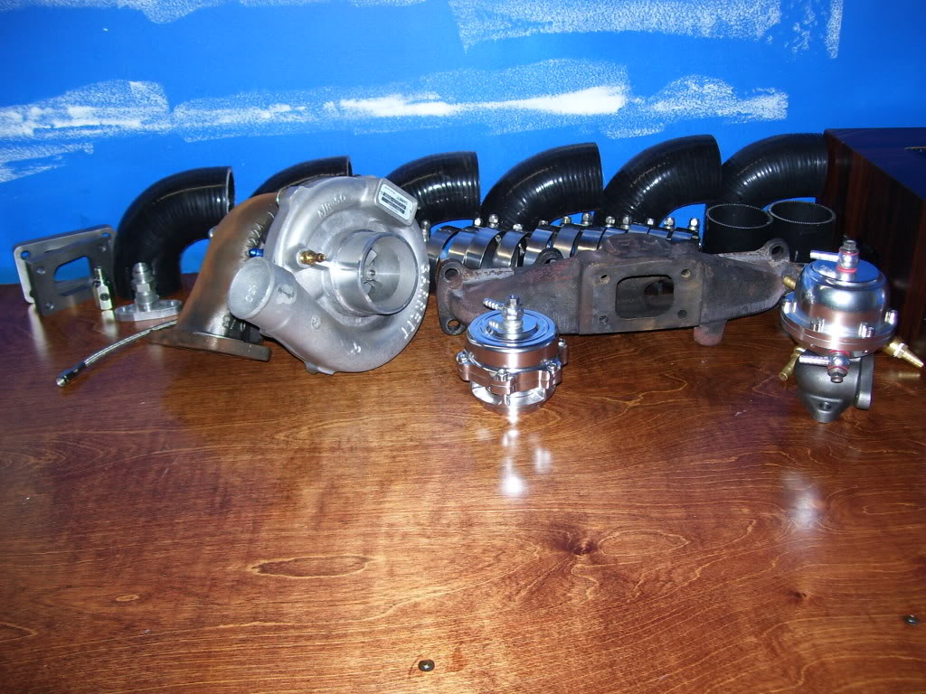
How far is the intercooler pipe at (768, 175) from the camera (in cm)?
117.5
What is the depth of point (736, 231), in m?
1.062
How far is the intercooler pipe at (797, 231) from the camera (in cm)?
112.2
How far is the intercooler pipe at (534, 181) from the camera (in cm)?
111.5
